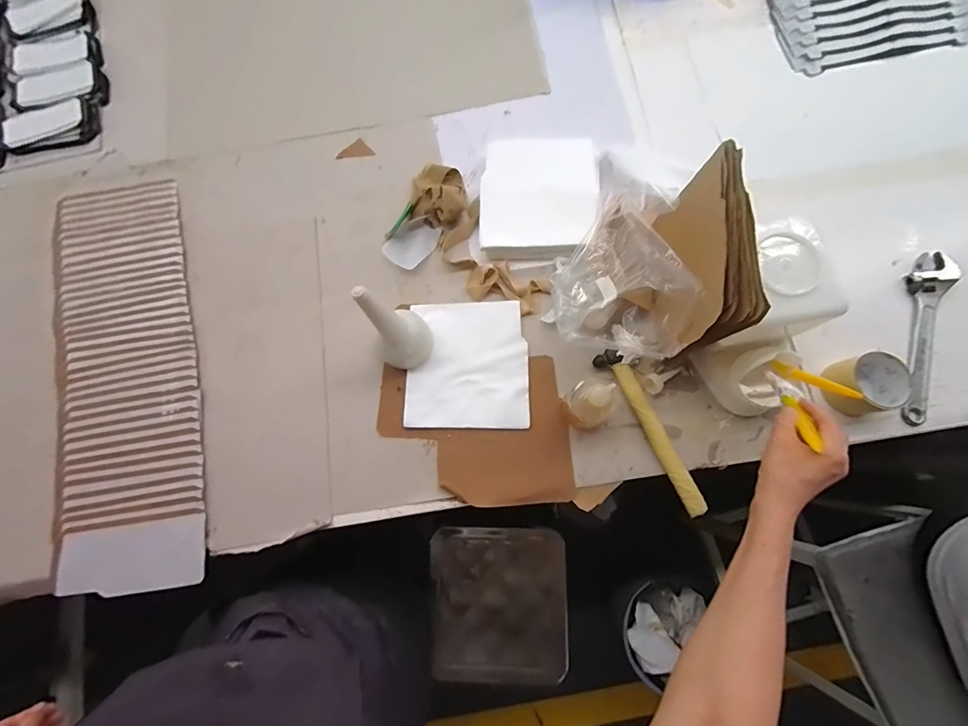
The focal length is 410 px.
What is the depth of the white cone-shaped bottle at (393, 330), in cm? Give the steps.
Edge pixels: (362, 286), (405, 370)
Physical size ≈ 13.4 cm
Apparent size = √((405 - 362)² + (370 - 286)²) = 94 px
Distance from the camera = focal length × physical size / apparent size = 410 × 13.4 / 94 = 58.4 cm
